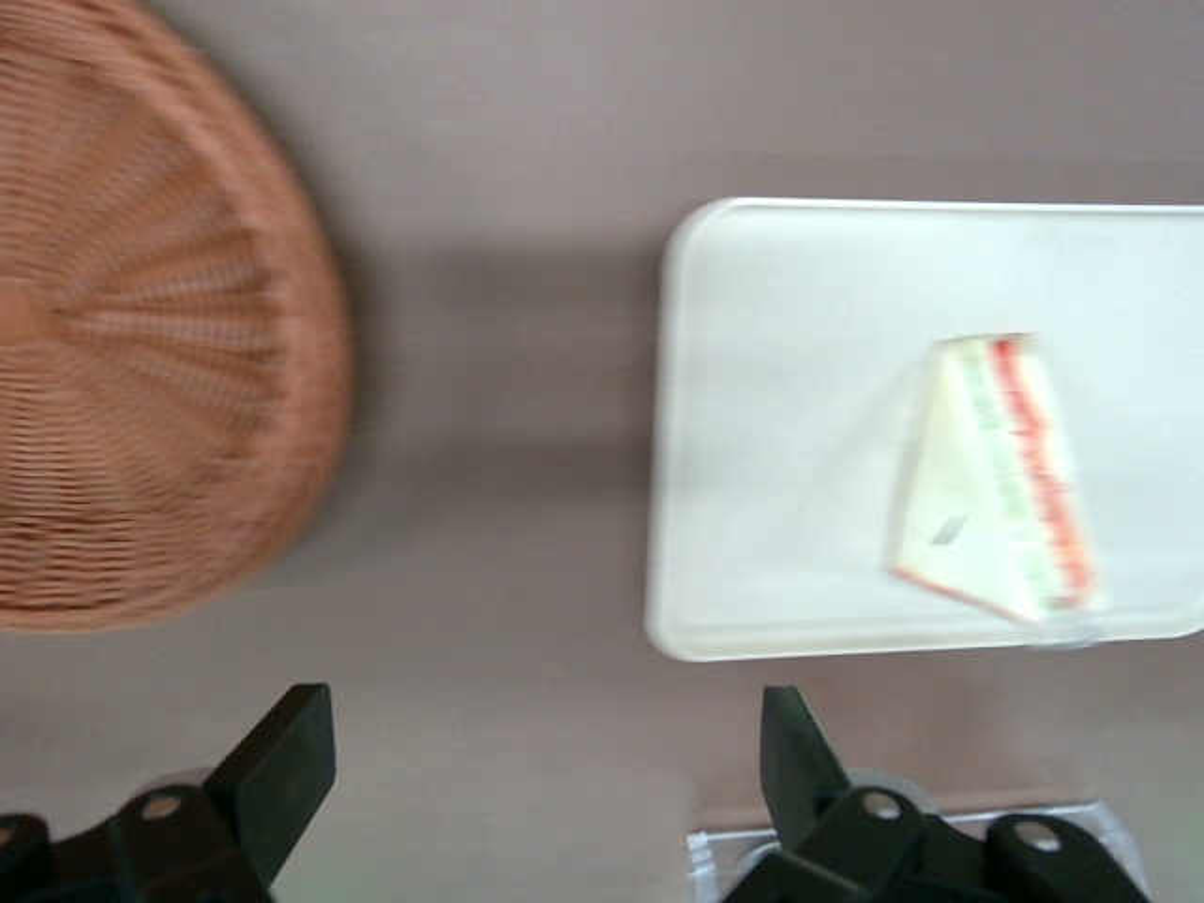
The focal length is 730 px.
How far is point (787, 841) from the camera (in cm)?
12.3
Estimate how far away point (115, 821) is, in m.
0.10
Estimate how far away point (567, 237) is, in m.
0.35
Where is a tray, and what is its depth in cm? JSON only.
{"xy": [781, 424], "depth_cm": 39.4}
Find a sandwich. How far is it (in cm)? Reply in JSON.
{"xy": [1001, 480], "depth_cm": 34.9}
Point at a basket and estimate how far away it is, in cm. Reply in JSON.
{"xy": [153, 339], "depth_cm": 33.3}
